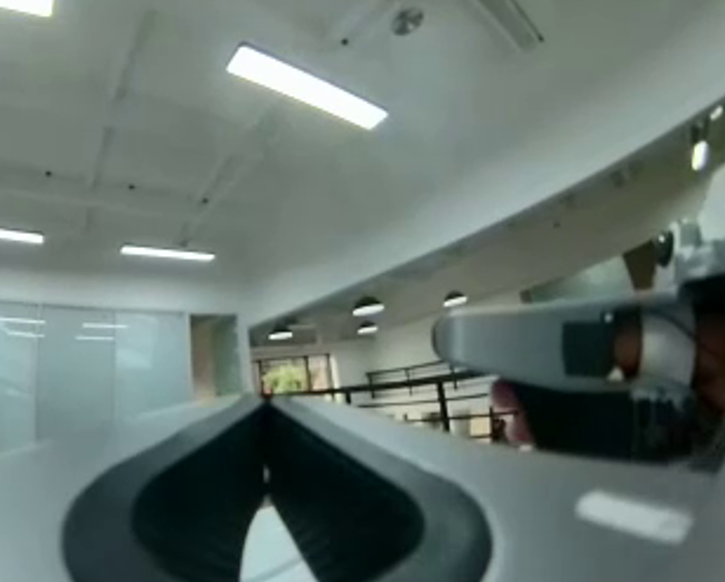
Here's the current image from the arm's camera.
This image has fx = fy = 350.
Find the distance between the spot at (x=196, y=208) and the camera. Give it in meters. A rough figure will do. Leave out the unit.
3.62

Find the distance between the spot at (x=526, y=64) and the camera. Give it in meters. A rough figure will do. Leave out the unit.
2.40

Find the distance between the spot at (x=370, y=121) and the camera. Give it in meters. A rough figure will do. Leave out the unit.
2.01

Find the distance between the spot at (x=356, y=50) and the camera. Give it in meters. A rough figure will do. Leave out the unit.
2.17

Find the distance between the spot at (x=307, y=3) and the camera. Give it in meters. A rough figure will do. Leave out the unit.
1.76

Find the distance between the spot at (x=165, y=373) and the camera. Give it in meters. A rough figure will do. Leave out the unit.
3.67

